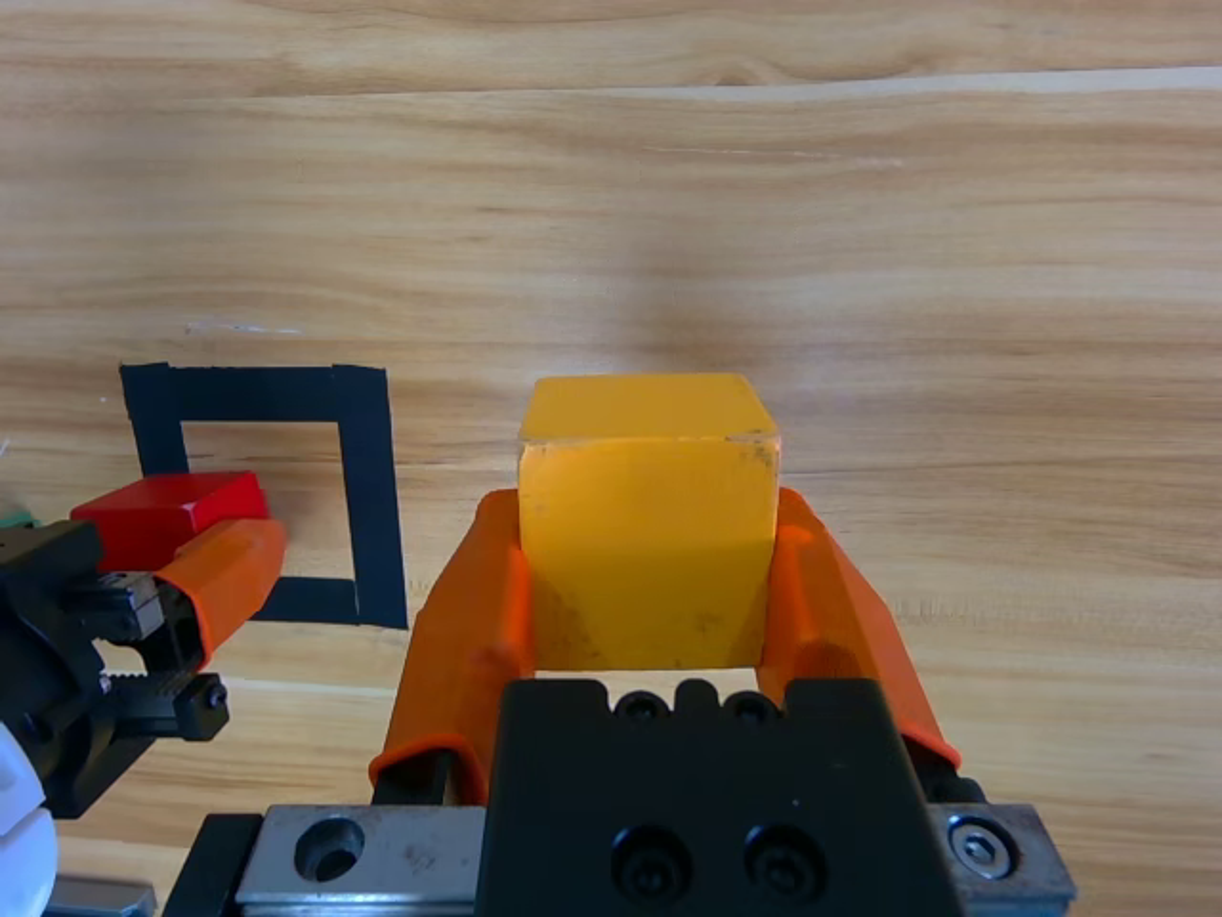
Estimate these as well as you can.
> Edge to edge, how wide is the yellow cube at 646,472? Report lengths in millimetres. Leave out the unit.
40
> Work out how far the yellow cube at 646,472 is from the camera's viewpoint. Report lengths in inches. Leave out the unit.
4.6
